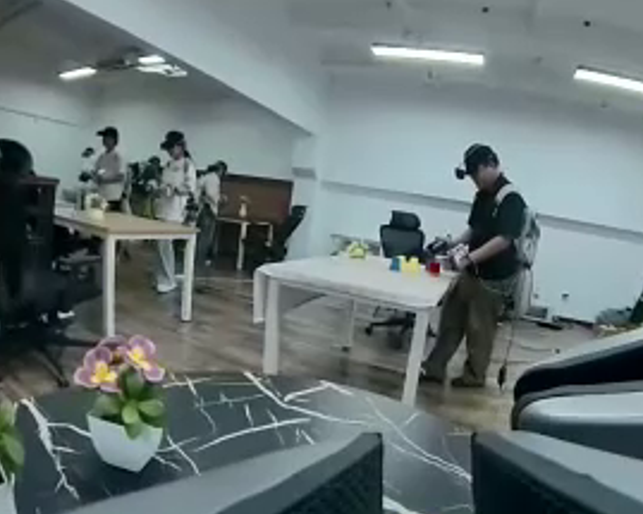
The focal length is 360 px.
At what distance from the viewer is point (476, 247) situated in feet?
6.732

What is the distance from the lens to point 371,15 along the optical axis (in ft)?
11.991

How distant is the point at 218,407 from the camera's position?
56.2 cm

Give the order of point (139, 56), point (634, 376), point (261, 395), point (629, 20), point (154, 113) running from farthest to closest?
point (154, 113), point (139, 56), point (629, 20), point (261, 395), point (634, 376)

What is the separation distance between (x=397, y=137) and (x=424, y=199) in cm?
92.9

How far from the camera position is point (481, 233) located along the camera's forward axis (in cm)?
203.5

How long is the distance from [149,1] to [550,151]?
4.520 meters

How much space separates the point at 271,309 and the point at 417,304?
690 millimetres

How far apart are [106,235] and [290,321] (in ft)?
5.437

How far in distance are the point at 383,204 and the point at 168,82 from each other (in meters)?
3.768

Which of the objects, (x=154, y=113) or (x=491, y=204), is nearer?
(x=491, y=204)

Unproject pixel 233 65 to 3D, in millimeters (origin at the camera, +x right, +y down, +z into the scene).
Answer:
(-969, -1919, 3561)

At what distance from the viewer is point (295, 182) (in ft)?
17.403

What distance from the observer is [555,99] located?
379.2cm

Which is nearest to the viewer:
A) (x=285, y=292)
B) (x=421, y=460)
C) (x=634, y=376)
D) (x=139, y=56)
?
(x=634, y=376)

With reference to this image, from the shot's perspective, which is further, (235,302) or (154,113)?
(154,113)

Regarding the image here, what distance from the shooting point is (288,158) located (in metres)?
5.096

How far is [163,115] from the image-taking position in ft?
17.659

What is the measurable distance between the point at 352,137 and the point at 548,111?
8.789ft

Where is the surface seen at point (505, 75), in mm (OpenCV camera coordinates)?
(2234, -2390, 3932)

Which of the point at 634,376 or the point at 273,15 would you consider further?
the point at 273,15

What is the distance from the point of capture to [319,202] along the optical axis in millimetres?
5184

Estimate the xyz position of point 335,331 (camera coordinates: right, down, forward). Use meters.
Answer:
(0.113, 0.649, 3.178)
